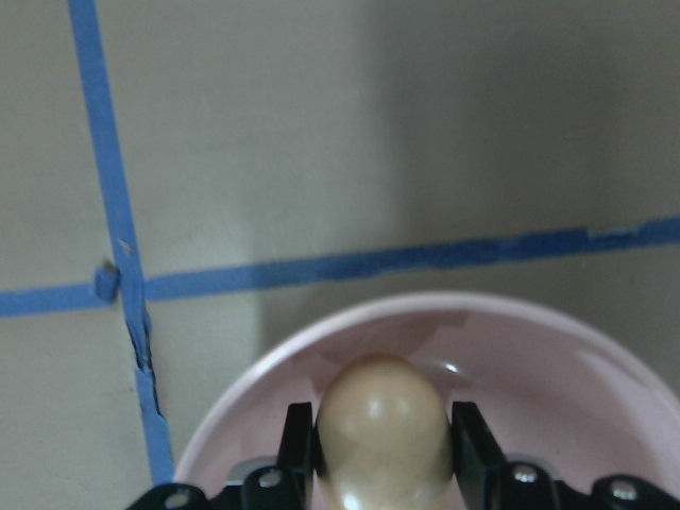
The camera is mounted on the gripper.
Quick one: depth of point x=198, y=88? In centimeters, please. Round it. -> 18
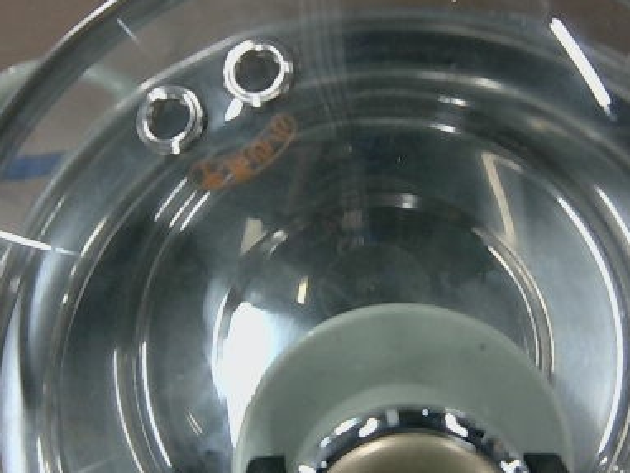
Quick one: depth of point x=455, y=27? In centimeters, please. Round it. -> 22
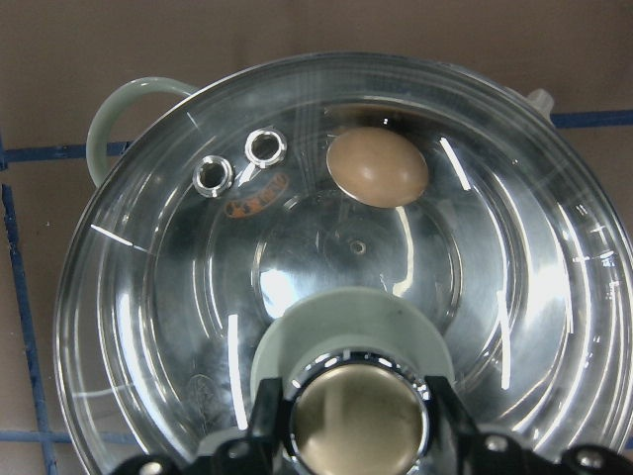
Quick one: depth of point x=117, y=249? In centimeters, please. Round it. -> 21
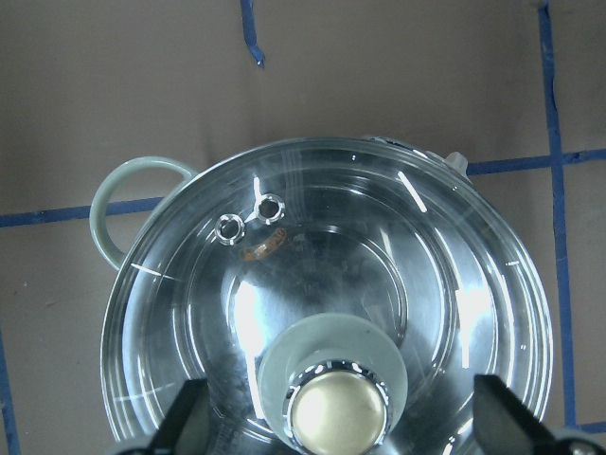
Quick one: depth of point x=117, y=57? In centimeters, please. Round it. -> 35
